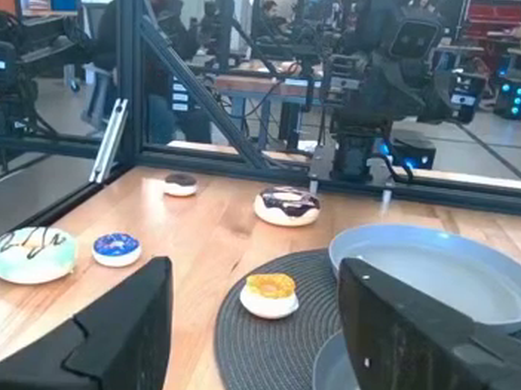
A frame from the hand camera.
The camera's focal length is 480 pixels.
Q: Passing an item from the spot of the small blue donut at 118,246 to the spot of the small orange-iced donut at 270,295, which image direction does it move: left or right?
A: Right.
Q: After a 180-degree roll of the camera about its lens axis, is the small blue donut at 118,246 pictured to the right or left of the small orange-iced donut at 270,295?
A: Right.
